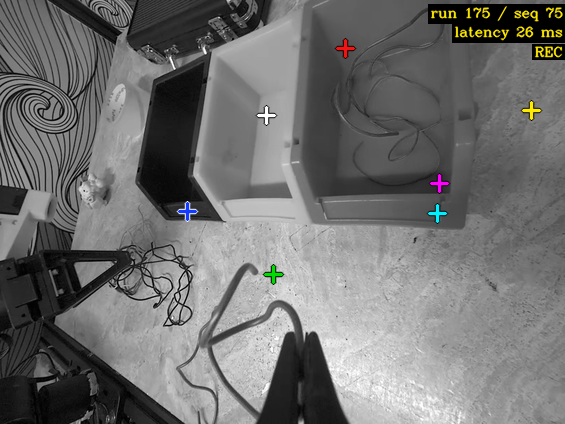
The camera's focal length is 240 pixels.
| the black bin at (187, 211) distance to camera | 32.6 cm |
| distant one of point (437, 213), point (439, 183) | point (439, 183) |
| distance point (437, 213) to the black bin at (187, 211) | 28.6 cm |
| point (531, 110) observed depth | 16.7 cm |
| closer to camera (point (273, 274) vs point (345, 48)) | point (345, 48) |
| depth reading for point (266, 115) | 31.8 cm |
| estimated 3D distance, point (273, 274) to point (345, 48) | 23.5 cm |
